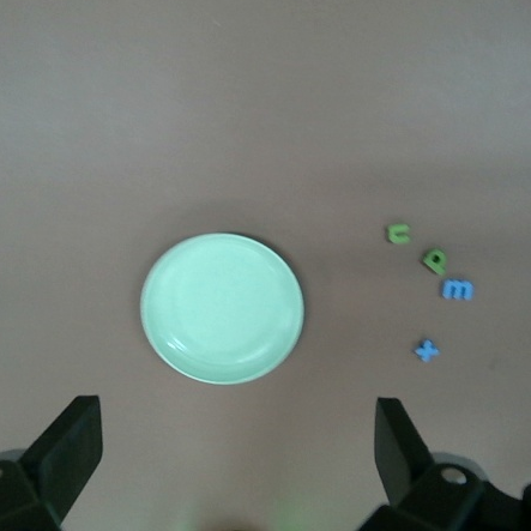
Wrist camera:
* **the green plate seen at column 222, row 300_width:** 0.202 meters
